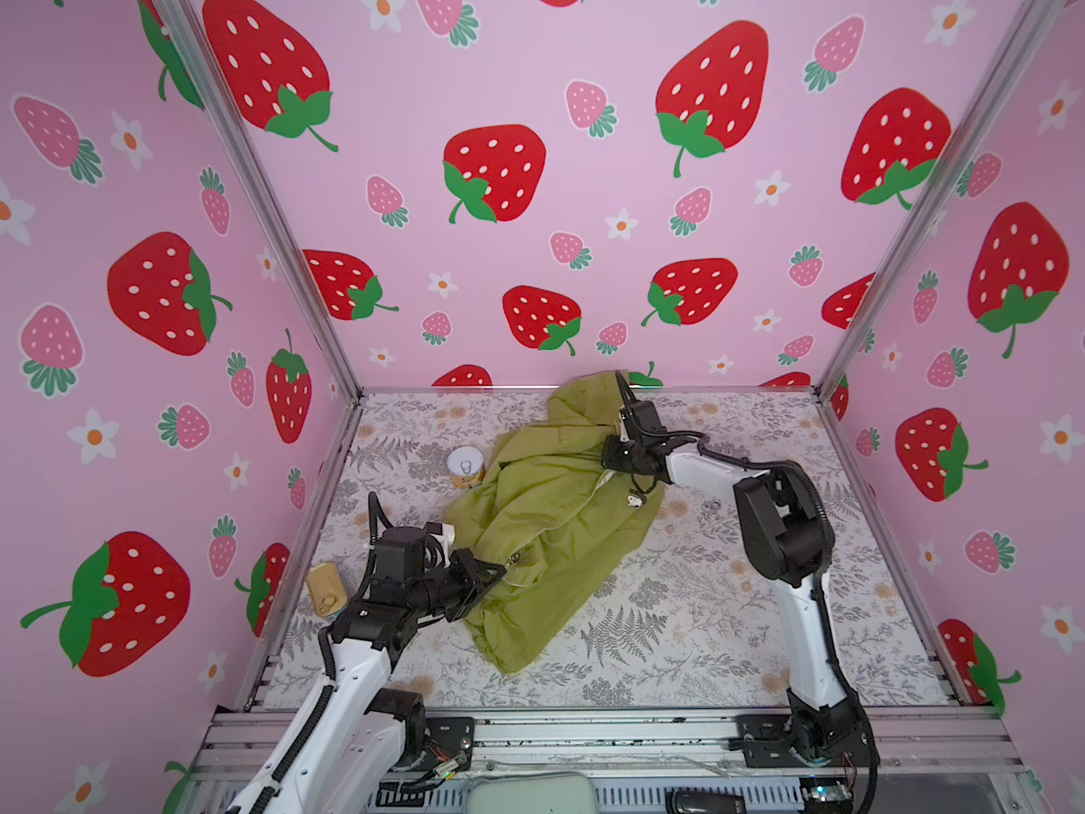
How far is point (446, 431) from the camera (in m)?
1.162
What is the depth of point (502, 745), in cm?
77.1
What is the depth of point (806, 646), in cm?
62.6
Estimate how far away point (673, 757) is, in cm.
74.5
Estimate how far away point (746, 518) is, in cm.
61.5
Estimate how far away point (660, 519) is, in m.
1.009
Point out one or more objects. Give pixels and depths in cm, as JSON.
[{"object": "white device on rail", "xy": [570, 785], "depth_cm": 69.4}]
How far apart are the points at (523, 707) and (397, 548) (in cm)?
37.2
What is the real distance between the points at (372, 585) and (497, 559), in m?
0.221
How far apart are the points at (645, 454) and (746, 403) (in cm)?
49.8
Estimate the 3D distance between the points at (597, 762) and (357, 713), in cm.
40.3
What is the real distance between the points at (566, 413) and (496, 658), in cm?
54.6
